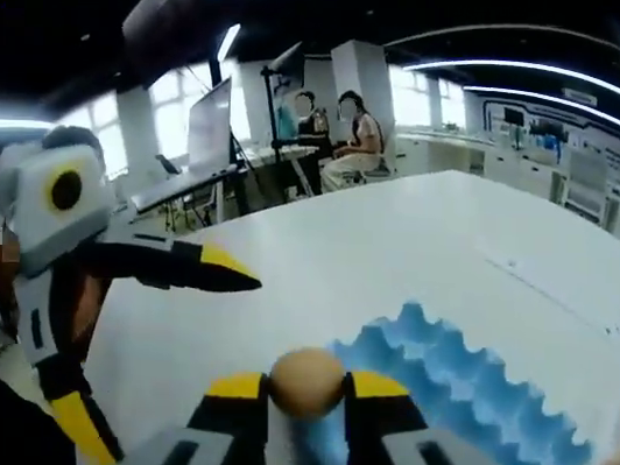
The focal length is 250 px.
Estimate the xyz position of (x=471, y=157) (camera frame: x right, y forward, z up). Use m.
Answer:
(2.289, 2.848, 1.136)

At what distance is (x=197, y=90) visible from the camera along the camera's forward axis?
3385 millimetres

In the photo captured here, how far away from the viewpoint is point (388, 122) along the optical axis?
396.1 centimetres

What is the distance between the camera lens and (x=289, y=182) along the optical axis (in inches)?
83.72

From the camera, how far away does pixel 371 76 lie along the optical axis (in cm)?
348.2

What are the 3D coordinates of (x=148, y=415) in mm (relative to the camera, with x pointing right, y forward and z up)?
(-145, 135, -157)

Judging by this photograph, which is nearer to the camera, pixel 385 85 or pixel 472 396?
pixel 472 396

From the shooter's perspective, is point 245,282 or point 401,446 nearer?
point 401,446

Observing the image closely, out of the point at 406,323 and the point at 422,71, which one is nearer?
the point at 406,323

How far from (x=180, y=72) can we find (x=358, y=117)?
340.9 cm

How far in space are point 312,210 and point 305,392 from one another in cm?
48.1

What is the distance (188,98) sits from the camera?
11.053ft

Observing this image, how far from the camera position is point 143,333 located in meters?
0.235

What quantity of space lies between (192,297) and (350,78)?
4.325 meters

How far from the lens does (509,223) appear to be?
1.341 ft

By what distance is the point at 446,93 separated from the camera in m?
4.867

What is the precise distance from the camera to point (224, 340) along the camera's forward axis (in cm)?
22.5

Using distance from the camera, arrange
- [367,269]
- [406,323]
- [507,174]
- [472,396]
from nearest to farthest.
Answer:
[472,396]
[406,323]
[367,269]
[507,174]

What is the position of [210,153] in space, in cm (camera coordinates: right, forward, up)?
(-27.4, 62.0, 22.7)

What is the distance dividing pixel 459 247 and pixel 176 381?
1.388 feet

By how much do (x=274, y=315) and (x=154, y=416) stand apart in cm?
17.0

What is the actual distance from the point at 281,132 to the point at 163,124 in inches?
119.68

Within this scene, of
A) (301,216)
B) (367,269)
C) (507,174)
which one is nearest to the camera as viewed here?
(367,269)
